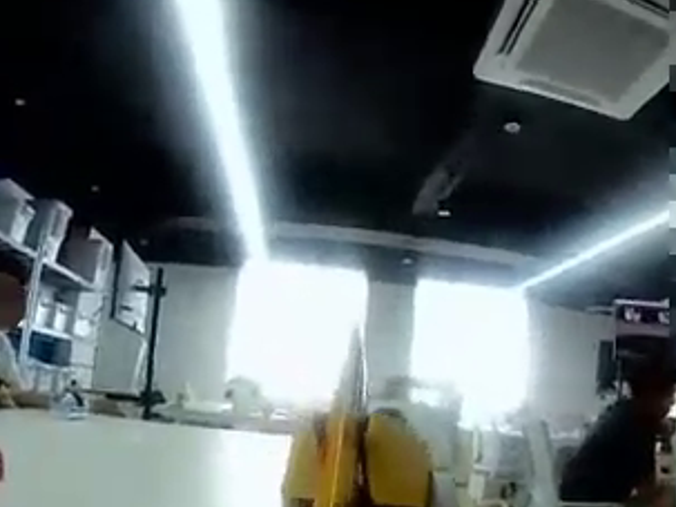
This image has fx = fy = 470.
Point to the ceiling air-conditioning vent. It may not be in the frame, in which case answer "can't see it". Answer: <583, 30>
Is there a long ceiling light in view? Answer: Yep
